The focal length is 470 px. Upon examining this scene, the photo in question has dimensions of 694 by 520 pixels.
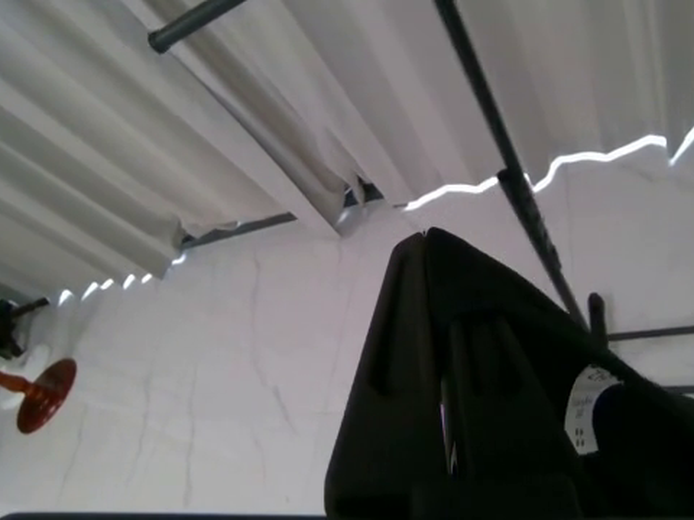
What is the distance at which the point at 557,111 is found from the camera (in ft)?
4.59

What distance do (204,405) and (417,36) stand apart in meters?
1.50

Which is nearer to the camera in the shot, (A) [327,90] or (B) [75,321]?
(A) [327,90]

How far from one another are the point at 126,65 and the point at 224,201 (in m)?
0.72

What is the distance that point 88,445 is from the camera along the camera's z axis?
2.10 meters

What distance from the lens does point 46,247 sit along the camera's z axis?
2.54m

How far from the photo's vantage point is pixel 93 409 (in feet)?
7.28

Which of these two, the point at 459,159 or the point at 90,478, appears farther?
the point at 90,478

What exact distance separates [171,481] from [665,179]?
1.93 m

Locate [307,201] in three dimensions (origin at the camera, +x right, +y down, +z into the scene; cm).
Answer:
(-14.6, -22.3, 181.7)

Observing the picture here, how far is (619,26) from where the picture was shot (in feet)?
3.73

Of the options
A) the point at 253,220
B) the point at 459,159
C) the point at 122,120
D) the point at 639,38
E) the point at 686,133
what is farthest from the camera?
the point at 253,220

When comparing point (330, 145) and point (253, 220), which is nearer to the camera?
point (330, 145)

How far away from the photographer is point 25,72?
1709mm

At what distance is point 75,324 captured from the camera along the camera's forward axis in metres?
2.74

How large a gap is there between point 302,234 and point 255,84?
0.70 metres

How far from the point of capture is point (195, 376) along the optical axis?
196.0 centimetres

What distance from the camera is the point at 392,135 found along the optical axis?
159.3 cm

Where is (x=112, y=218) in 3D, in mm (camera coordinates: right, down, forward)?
(-1100, -194, 2308)

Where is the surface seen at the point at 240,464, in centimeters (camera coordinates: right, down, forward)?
(-35.2, 68.8, 160.2)

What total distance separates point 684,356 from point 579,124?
757 millimetres

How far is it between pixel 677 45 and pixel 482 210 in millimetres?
723

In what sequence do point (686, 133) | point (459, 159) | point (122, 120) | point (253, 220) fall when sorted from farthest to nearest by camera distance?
point (253, 220) → point (122, 120) → point (459, 159) → point (686, 133)
